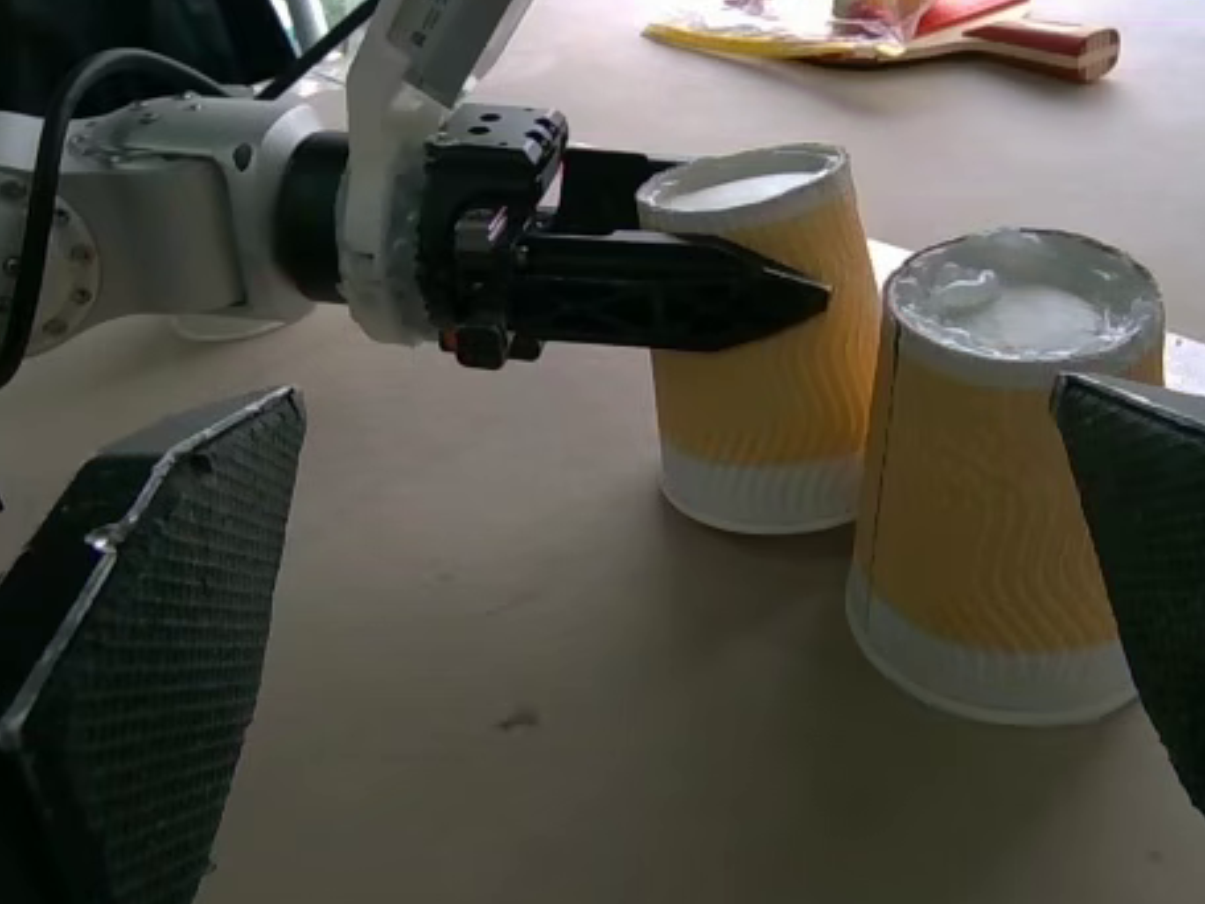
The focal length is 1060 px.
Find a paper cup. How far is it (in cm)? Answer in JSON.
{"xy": [976, 603], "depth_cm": 21.7}
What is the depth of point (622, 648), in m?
0.25
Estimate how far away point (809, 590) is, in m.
0.26
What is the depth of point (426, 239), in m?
0.27
